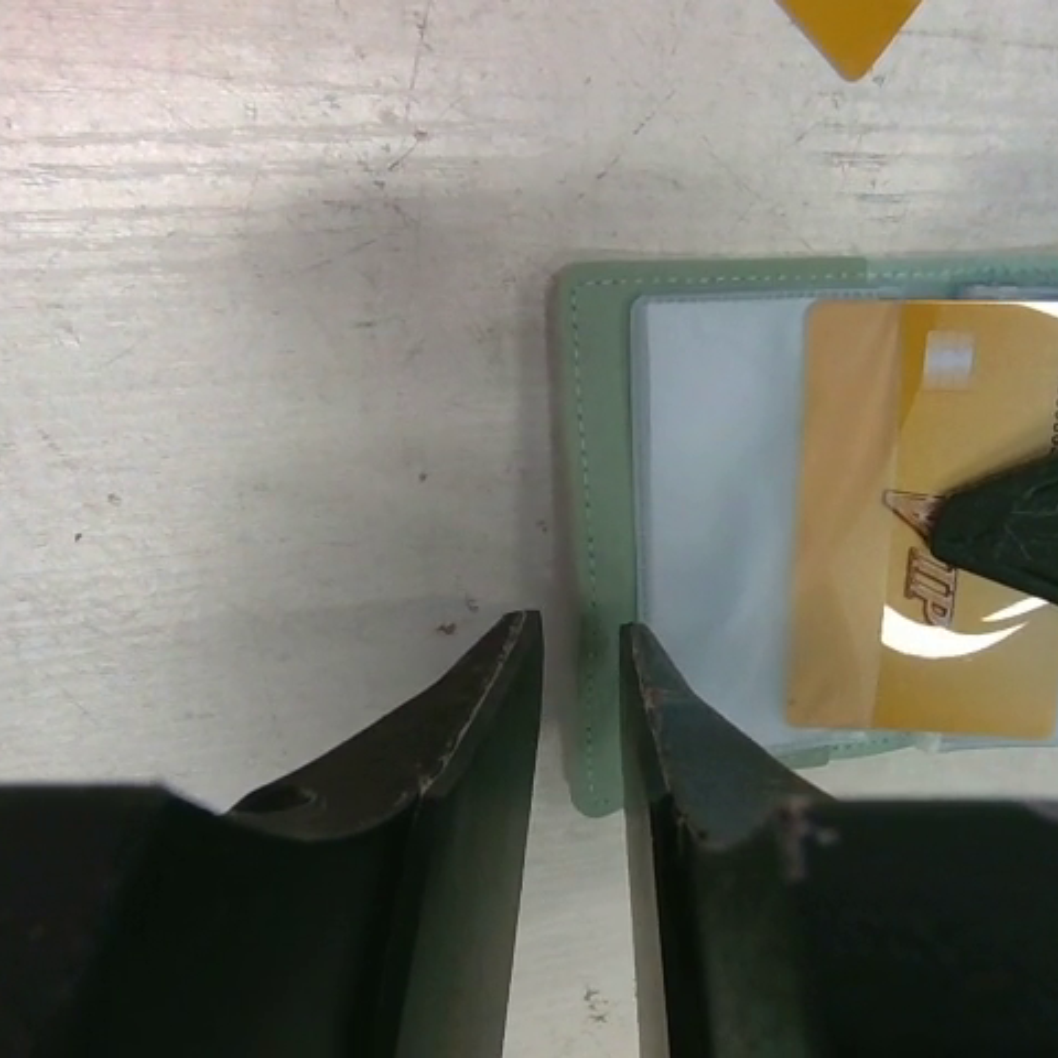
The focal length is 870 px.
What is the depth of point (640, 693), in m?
0.106
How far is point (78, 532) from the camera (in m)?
0.135
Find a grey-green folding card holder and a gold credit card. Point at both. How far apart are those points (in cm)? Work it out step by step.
Grey-green folding card holder: at (598, 296), depth: about 14.7 cm
Gold credit card: at (931, 395), depth: about 15.9 cm
Offset in the image plane: about 6.3 cm
Depth offset = 15.9 - 14.7 = 1.2 cm
Straight-line distance = sqrt(offset in the image plane^2 + depth offset^2) = sqrt(6.3^2 + 1.2^2) = 6.4 cm
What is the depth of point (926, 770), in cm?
20.0
